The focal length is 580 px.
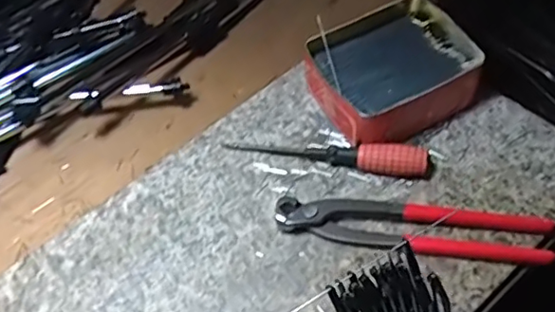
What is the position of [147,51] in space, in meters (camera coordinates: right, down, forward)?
(-0.123, -0.098, 0.573)

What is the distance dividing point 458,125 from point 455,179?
2.18 inches

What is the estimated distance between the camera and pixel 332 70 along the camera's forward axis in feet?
1.56

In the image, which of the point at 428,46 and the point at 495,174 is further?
the point at 428,46

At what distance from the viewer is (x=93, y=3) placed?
64.5 cm

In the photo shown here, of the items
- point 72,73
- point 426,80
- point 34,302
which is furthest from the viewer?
point 72,73

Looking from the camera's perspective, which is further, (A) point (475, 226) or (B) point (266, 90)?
(B) point (266, 90)

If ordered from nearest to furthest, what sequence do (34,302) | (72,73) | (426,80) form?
(34,302) < (426,80) < (72,73)

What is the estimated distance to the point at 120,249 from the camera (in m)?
0.43

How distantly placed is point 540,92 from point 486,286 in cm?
18.3

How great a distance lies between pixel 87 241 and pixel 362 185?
0.701 feet

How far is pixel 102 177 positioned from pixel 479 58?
32.7cm

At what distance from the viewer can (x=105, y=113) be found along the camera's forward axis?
54.5 cm

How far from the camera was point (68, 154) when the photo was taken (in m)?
0.52

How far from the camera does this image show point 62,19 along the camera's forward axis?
551 mm

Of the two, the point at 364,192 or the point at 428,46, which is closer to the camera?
the point at 364,192

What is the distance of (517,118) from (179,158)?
28.4cm

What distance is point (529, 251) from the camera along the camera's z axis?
39.3cm

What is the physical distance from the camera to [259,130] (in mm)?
492

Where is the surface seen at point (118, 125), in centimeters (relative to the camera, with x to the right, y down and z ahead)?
(-14.3, -2.6, 53.8)

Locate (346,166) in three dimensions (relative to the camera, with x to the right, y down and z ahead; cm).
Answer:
(5.5, 0.9, 45.7)

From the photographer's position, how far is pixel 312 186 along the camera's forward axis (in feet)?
1.49

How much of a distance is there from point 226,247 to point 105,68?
0.757 feet
